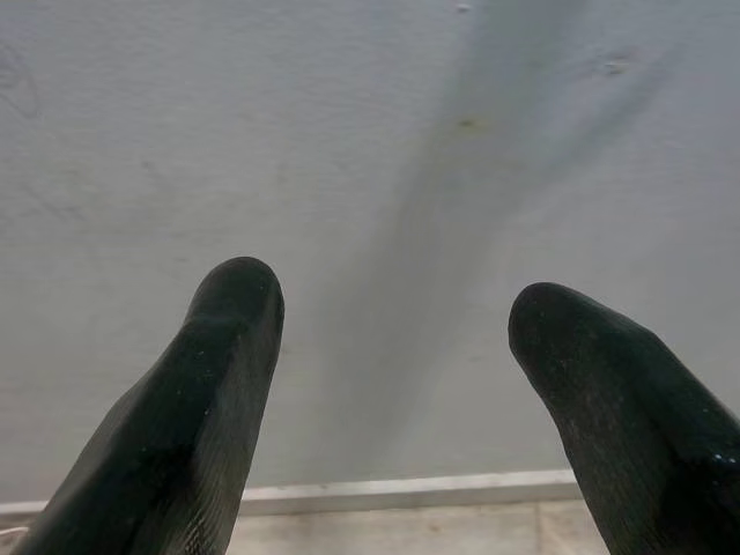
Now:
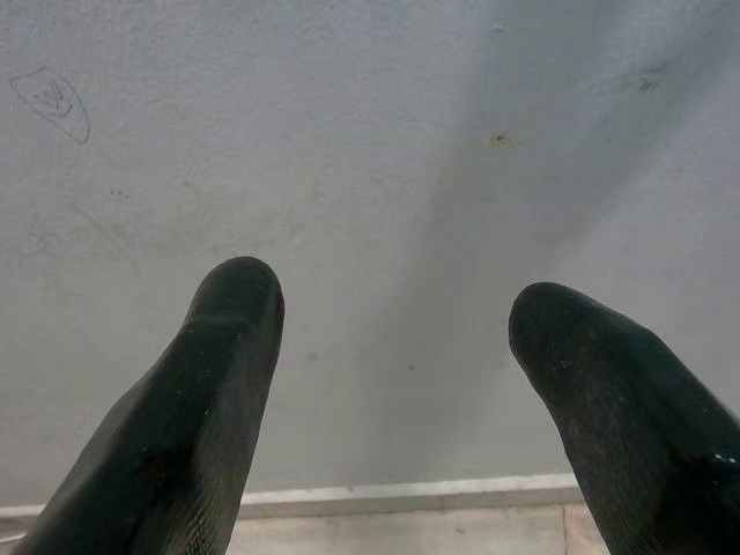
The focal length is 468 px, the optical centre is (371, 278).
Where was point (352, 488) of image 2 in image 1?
[324, 486]
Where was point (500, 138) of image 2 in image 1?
[466, 123]
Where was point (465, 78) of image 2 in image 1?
[431, 59]
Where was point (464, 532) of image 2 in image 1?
[437, 530]
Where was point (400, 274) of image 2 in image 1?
[368, 264]
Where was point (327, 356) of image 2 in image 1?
[295, 348]
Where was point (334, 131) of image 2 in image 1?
[298, 112]
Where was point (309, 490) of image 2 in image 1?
[280, 488]
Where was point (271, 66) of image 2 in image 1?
[230, 41]
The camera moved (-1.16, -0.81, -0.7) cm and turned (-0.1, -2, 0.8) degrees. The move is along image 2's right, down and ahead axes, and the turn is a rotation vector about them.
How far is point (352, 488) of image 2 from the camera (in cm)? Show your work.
In image 1: (324, 486)
Lens distortion: small
Without the rotation = (324, 486) rotated by (0.1, 2, -0.8) degrees = (343, 485)
Shift in x = 343 − 352 = -9 px, too small to triangulate
Depth by eye ≈ 66.7 cm
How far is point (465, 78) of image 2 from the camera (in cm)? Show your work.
In image 1: (431, 59)
Lens distortion: small
Without the rotation = (431, 59) rotated by (0.1, 2, -0.8) degrees = (445, 56)
Shift in y = 56 − 78 = -22 px
Pixels from centre = 56 − 278 = -222 px
Depth = (focal length × move down − pixels from centre × move ahead) / shift = (468 × (-0.81) − (-222) × (-0.7)) / (-22) = (-379.08 − 155.4) / (-22) = -534.48 / (-22) = 24.3 cm
